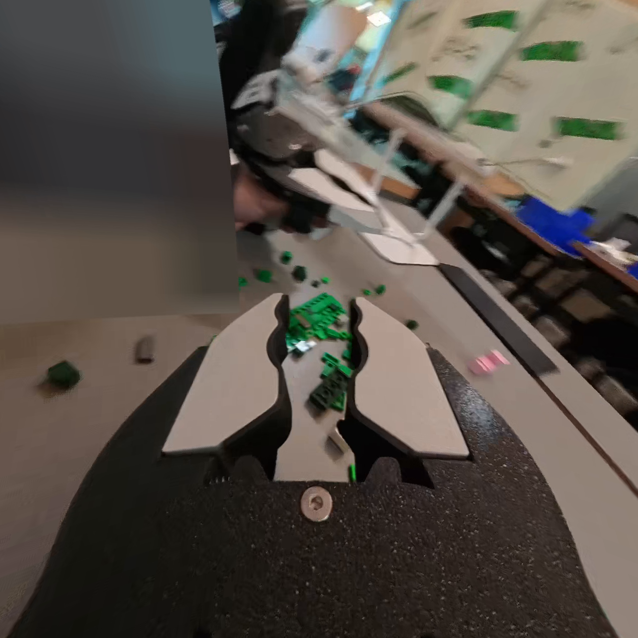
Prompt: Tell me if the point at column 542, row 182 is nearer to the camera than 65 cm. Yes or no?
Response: yes

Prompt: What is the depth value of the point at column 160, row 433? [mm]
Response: approximately 65 mm

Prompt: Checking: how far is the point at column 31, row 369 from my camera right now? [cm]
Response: approximately 13.6 cm

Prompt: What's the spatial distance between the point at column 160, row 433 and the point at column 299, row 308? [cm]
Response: approximately 19.2 cm

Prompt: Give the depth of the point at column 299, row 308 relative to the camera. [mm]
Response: approximately 252 mm

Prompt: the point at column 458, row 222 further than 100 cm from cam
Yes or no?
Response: yes

